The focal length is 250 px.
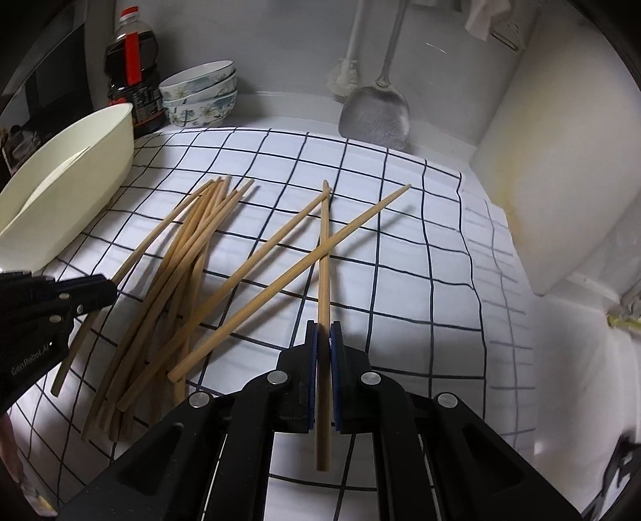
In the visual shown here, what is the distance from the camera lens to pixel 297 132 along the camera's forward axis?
0.26 metres

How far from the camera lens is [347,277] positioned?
181mm

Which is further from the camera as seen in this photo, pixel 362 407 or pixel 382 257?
pixel 382 257

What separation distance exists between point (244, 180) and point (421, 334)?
0.21 m

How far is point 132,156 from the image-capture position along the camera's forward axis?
0.711ft

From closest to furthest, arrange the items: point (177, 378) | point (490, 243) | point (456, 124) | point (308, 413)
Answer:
1. point (308, 413)
2. point (177, 378)
3. point (490, 243)
4. point (456, 124)

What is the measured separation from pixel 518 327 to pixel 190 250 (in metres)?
0.29

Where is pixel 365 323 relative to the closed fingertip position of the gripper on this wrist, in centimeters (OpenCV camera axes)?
(2.8, -0.3, 3.3)

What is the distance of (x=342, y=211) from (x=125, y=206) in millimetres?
230

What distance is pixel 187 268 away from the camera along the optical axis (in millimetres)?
161

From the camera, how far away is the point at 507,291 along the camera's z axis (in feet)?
0.65

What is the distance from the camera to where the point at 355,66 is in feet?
0.88

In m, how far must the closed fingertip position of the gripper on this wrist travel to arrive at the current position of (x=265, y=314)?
0.05

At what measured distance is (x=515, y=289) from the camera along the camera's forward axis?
202 millimetres

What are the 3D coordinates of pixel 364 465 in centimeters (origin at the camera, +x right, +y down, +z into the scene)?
(2.4, 11.0, 10.9)

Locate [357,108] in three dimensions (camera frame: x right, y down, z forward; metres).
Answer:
(0.044, -0.206, 0.256)

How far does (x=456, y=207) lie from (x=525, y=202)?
10.7cm

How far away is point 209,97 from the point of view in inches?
9.51

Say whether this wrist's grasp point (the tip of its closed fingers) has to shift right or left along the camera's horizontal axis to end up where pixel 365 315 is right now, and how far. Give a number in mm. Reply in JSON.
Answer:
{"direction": "right", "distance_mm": 28}

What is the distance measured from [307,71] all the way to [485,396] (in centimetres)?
45.5

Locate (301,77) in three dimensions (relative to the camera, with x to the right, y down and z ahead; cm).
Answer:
(-3.2, -30.9, 29.8)

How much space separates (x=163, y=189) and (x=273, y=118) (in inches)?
8.84

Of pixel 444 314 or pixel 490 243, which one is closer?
pixel 444 314

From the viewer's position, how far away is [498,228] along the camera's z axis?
0.24 m

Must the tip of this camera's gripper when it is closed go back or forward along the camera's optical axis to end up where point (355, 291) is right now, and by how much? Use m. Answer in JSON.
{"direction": "forward", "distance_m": 0.045}

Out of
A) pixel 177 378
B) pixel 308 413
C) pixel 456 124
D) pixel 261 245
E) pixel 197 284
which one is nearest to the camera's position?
pixel 308 413

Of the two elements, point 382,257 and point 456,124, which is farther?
point 456,124
